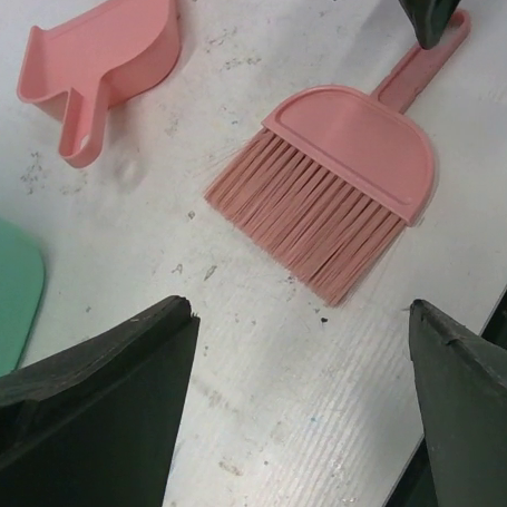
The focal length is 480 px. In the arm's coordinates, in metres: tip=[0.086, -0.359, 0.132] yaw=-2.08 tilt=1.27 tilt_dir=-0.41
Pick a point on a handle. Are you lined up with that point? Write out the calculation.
Handle: at (420, 62)
Going straight down, the gripper lands at: (368, 361)
Gap right in the image ~ 0.039 m
Gap up in the image ~ 0.182 m
Image right, in the arm's axes = (cos(yaw), sin(yaw)) = (cos(-2.08), sin(-2.08)) = (-0.487, -0.873)
Image up, in the arm's axes = (-sin(yaw), cos(yaw)) = (0.873, -0.487)
Move = gap right * image right + gap up * image up = 0.039 * (-0.487, -0.873) + 0.182 * (0.873, -0.487) = (0.140, -0.123) m
Goal = tip + move = (0.086, -0.359) + (0.140, -0.123) = (0.226, -0.482) m
Distance to move = sqrt(0.140**2 + (-0.123)**2) = 0.186 m
Lined up (within 0.02 m)? 0.186 >= 0.02, so no
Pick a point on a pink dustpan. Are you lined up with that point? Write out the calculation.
Pink dustpan: at (118, 39)
Going straight down, the gripper lands at: (368, 361)
Gap right in the image ~ -0.202 m
Gap up in the image ~ 0.269 m
Image right, in the arm's axes = (cos(yaw), sin(yaw)) = (cos(-2.08), sin(-2.08)) = (-0.487, -0.873)
Image up, in the arm's axes = (-sin(yaw), cos(yaw)) = (0.873, -0.487)
Move = gap right * image right + gap up * image up = -0.202 * (-0.487, -0.873) + 0.269 * (0.873, -0.487) = (0.333, 0.045) m
Goal = tip + move = (0.086, -0.359) + (0.333, 0.045) = (0.419, -0.314) m
Distance to move = sqrt(0.333**2 + 0.045**2) = 0.336 m
Lined up (within 0.02 m)? 0.336 >= 0.02, so no
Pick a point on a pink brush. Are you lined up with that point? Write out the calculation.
Pink brush: at (322, 189)
Going straight down, the gripper lands at: (368, 361)
Gap right in the image ~ -0.024 m
Gap up in the image ~ 0.103 m
Image right, in the arm's axes = (cos(yaw), sin(yaw)) = (cos(-2.08), sin(-2.08)) = (-0.487, -0.873)
Image up, in the arm's axes = (-sin(yaw), cos(yaw)) = (0.873, -0.487)
Move = gap right * image right + gap up * image up = -0.024 * (-0.487, -0.873) + 0.103 * (0.873, -0.487) = (0.102, -0.029) m
Goal = tip + move = (0.086, -0.359) + (0.102, -0.029) = (0.188, -0.388) m
Distance to move = sqrt(0.102**2 + (-0.029)**2) = 0.106 m
Lined up (within 0.02 m)? 0.106 >= 0.02, so no
